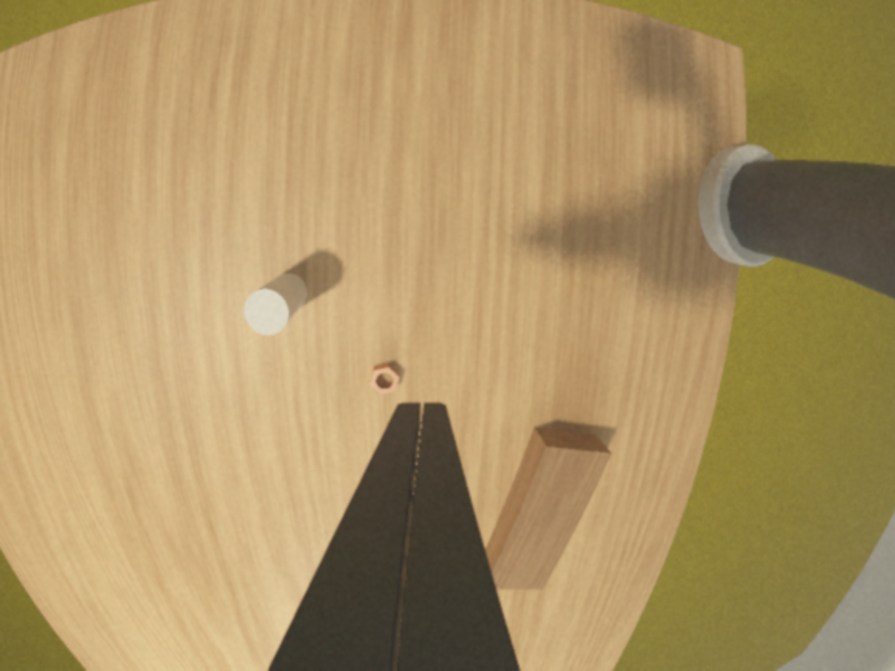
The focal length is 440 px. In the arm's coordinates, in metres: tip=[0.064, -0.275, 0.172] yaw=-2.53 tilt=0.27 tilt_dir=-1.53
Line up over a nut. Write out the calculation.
Nut: at (382, 386)
Spot straight below the gripper: (406, 304)
Offset right in the picture ≈ -0.017 m
Offset up in the picture ≈ -0.050 m
Picture right, in the arm's axes = (cos(yaw), sin(yaw)) = (cos(-2.53), sin(-2.53)) = (-0.819, -0.574)
Picture up, in the arm's axes = (-sin(yaw), cos(yaw)) = (0.574, -0.819)
Move = offset right × picture right + offset up × picture up = -0.017 × (-0.819, -0.574) + (-0.050) × (0.574, -0.819) = (-0.015, 0.051) m
New position = tip + move = (0.064, -0.275) + (-0.015, 0.051) = (0.049, -0.224) m
Distance to move = √((-0.015)² + 0.051²) = 0.053 m
Lined up already (within 0.02 m)? 0.053 ≥ 0.02, so no
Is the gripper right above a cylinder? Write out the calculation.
Cylinder: at (275, 304)
Spot straight below the gripper: (406, 304)
Offset right in the picture ≈ -0.065 m
Offset up in the picture ≈ 0.013 m
Picture right, in the arm's axes = (cos(yaw), sin(yaw)) = (cos(-2.53), sin(-2.53)) = (-0.819, -0.574)
Picture up, in the arm's axes = (-sin(yaw), cos(yaw)) = (0.574, -0.819)
Move = offset right × picture right + offset up × picture up = -0.065 × (-0.819, -0.574) + 0.013 × (0.574, -0.819) = (0.061, 0.027) m
New position = tip + move = (0.064, -0.275) + (0.061, 0.027) = (0.125, -0.248) m
Distance to move = √(0.061² + 0.027²) = 0.067 m
Lined up (within 0.02 m)? 0.067 ≥ 0.02, so no
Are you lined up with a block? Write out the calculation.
Block: at (545, 505)
Spot straight below the gripper: (406, 304)
Offset right in the picture ≈ 0.089 m
Offset up in the picture ≈ -0.140 m
Picture right, in the arm's axes = (cos(yaw), sin(yaw)) = (cos(-2.53), sin(-2.53)) = (-0.819, -0.574)
Picture up, in the arm's axes = (-sin(yaw), cos(yaw)) = (0.574, -0.819)
Move = offset right × picture right + offset up × picture up = 0.089 × (-0.819, -0.574) + (-0.140) × (0.574, -0.819) = (-0.153, 0.064) m
New position = tip + move = (0.064, -0.275) + (-0.153, 0.064) = (-0.089, -0.211) m
Distance to move = √((-0.153)² + 0.064²) = 0.166 m
Lined up (within 0.02 m)? 0.166 ≥ 0.02, so no
